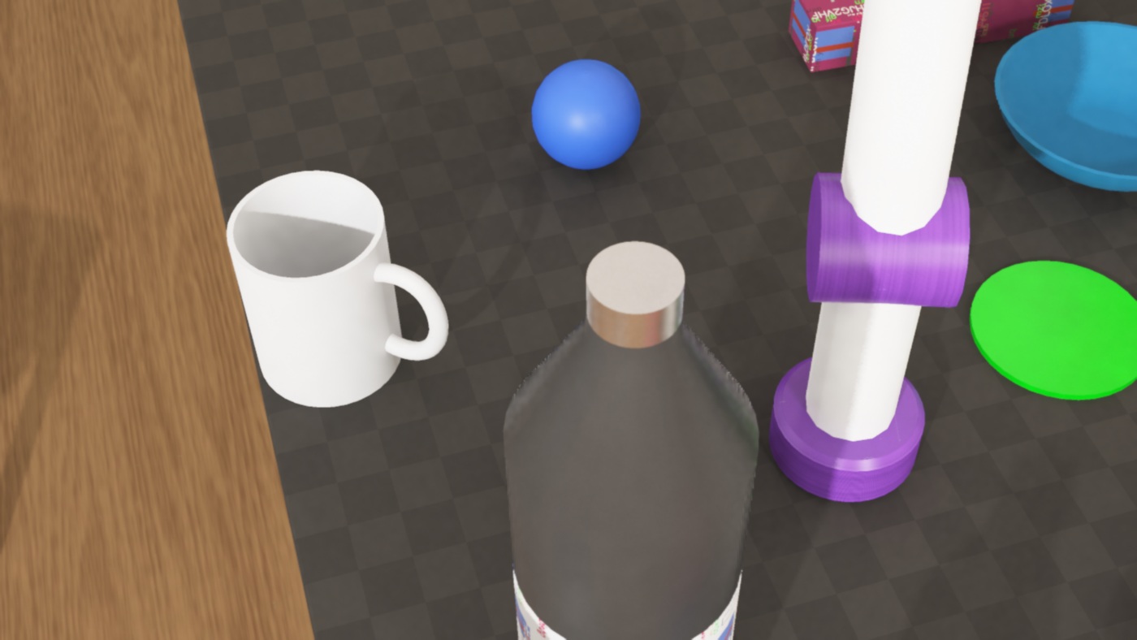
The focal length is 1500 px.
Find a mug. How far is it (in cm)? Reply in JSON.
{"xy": [331, 313], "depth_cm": 76.6}
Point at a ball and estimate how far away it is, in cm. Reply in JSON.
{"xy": [585, 114], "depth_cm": 89.2}
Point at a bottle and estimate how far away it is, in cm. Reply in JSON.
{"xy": [629, 469], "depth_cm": 48.0}
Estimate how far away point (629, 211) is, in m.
0.92
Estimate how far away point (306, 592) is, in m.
0.75
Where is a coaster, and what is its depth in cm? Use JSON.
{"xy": [1057, 330], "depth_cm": 84.5}
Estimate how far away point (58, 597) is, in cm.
179.6
